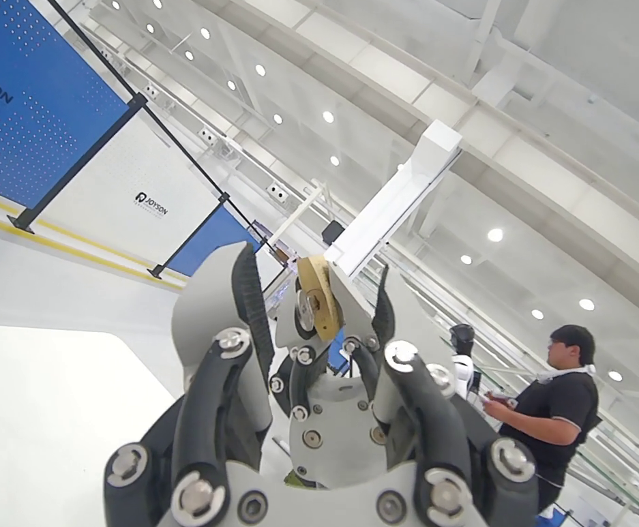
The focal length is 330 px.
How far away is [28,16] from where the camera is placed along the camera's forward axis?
148.9 centimetres

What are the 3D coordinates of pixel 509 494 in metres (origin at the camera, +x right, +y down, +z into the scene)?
(0.045, 0.054, 0.070)

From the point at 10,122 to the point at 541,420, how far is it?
9.576 feet

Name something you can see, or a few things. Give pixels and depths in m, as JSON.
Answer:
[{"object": "padlock", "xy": [322, 306], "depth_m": 0.166}]

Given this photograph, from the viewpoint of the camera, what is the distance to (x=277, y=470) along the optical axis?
2.165 meters

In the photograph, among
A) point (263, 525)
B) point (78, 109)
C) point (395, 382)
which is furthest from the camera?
point (78, 109)

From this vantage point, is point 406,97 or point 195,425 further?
point 406,97

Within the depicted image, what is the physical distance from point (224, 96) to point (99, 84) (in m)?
7.273

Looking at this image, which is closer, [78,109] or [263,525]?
[263,525]

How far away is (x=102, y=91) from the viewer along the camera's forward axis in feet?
6.461

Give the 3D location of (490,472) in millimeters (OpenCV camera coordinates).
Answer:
(43, 52, 75)

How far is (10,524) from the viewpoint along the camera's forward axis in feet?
0.831

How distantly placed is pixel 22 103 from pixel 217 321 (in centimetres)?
235.4

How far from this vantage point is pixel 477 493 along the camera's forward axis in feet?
0.245

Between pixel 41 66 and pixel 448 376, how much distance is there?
238.5cm

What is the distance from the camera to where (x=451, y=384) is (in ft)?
0.298

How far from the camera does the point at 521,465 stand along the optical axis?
7.5cm

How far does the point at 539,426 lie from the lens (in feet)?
3.941
